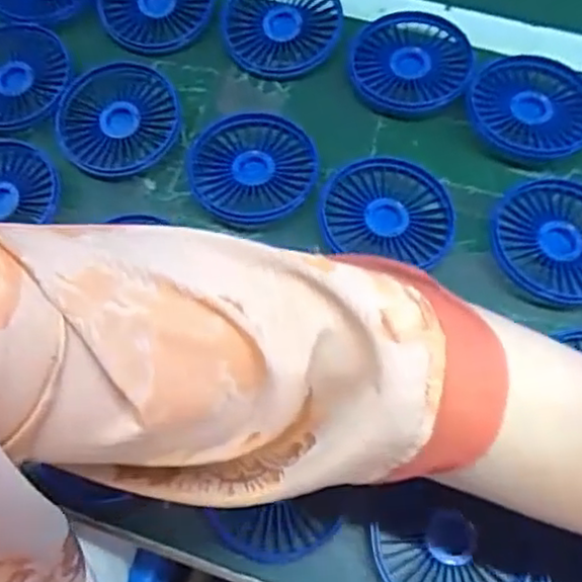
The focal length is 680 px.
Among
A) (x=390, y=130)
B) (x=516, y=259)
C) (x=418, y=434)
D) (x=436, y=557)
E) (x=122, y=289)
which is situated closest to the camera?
(x=122, y=289)

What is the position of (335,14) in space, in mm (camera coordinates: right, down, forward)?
(33, -203, 502)

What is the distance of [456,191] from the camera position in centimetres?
45.9

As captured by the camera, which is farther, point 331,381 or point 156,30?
point 156,30

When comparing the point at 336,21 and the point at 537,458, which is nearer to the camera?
the point at 537,458

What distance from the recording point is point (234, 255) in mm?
227

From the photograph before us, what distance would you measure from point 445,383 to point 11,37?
43.6 centimetres

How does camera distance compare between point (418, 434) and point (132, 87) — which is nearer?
point (418, 434)

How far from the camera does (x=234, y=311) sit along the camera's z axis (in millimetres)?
212

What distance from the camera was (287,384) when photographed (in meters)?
0.219

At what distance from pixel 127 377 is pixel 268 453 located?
82mm

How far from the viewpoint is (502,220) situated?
0.441 meters

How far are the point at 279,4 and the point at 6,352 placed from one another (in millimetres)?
409

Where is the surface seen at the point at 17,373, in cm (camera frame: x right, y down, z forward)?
(-7.6, 2.3, 18.7)

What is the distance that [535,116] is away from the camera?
1.531 feet

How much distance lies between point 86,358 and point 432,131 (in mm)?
351

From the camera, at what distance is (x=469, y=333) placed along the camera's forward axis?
0.239 m

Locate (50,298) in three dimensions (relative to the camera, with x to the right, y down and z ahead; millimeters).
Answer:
(-68, 2, 190)

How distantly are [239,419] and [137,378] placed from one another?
0.044m

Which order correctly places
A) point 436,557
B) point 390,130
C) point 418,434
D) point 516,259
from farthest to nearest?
point 390,130 → point 516,259 → point 436,557 → point 418,434

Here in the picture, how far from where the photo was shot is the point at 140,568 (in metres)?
0.520

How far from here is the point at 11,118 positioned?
0.477m

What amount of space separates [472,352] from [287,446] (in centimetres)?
7.5
